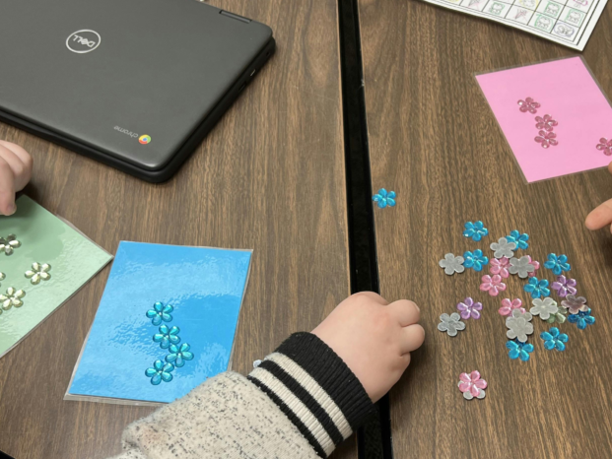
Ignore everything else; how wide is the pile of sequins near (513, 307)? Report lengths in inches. 4.9 inches
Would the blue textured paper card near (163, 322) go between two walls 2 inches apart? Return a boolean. false
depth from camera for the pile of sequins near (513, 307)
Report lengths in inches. 22.9 inches
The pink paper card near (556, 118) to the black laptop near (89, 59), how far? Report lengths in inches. 16.7 inches
